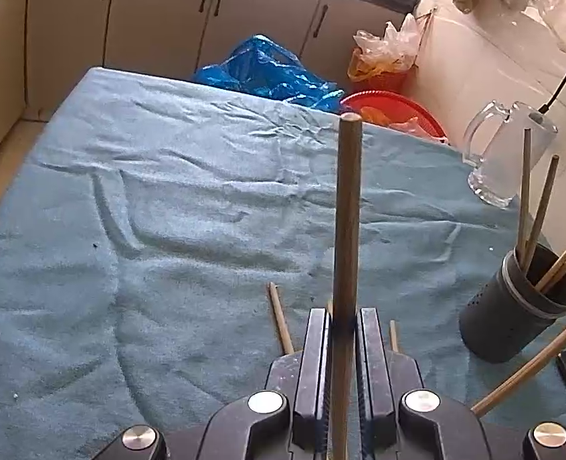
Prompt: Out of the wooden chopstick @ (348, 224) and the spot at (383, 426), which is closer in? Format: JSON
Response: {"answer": "spot at (383, 426)"}

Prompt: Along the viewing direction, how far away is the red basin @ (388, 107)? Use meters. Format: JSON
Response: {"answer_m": 0.995}

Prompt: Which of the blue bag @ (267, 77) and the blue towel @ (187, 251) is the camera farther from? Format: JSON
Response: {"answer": "blue bag"}

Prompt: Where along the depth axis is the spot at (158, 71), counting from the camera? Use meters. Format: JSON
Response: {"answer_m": 1.399}

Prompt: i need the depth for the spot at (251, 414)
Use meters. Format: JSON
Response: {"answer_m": 0.079}

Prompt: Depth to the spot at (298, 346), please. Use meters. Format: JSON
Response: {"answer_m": 0.315}

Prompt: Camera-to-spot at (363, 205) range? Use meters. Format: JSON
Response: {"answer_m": 0.468}

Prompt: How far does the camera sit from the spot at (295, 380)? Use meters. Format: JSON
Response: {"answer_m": 0.094}

